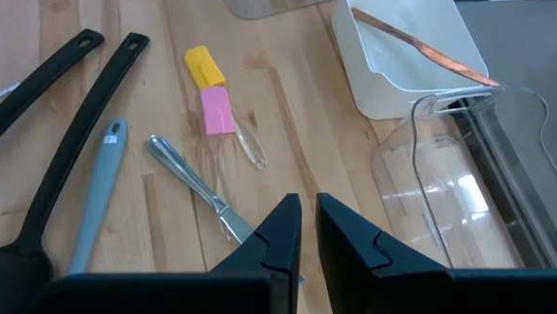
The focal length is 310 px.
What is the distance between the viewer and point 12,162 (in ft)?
0.975

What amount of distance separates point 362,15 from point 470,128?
0.711 feet

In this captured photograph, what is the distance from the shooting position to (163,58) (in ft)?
1.210

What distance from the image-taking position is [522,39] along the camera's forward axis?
1910 mm

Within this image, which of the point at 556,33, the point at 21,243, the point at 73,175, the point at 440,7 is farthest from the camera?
the point at 556,33

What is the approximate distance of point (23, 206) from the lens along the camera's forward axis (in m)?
0.285

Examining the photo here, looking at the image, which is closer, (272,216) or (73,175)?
(272,216)

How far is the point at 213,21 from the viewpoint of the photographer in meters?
0.402

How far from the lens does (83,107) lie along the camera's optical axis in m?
0.307

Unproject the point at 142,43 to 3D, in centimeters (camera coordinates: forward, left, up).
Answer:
(36.0, 15.9, 13.2)

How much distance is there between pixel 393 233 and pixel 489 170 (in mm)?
164

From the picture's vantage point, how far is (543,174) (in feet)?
1.259

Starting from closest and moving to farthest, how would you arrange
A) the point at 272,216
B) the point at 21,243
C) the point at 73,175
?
the point at 272,216 → the point at 21,243 → the point at 73,175

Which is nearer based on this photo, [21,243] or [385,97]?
[21,243]

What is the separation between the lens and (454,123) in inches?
16.57

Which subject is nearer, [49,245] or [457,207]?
[49,245]

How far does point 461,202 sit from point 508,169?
7.5cm

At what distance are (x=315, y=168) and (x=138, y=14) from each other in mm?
289

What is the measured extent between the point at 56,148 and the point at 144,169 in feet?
0.285

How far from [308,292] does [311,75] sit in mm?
259

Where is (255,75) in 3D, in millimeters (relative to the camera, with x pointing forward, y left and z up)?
(385, 29, 101)

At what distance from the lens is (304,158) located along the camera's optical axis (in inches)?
14.10

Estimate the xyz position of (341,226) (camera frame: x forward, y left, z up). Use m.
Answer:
(0.080, -0.016, -0.018)
